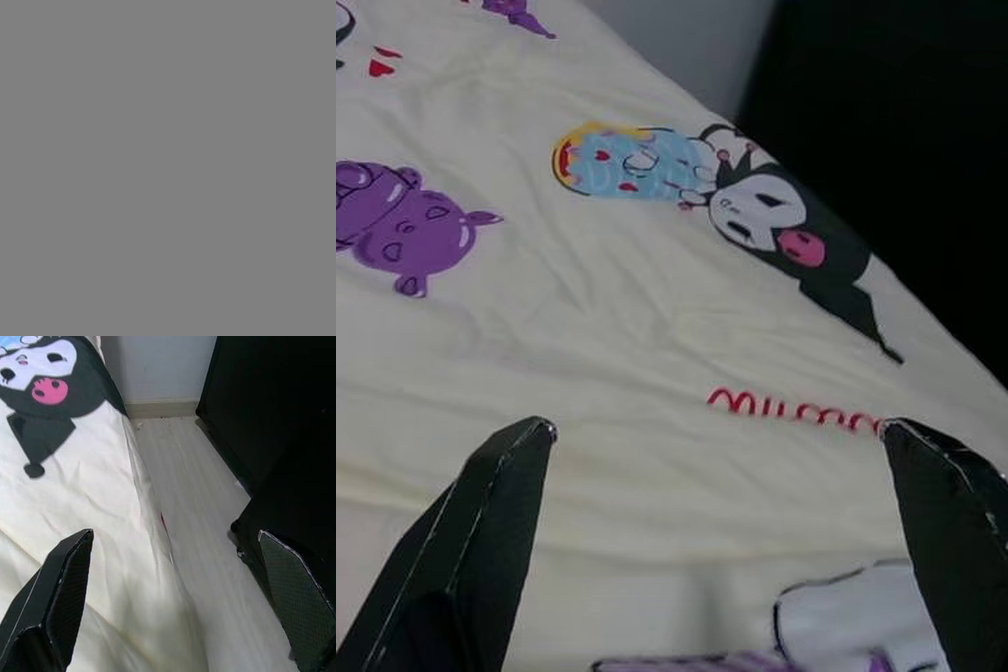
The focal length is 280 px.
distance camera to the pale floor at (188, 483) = 95 cm.
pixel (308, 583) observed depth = 8 cm.
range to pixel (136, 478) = 25 cm.
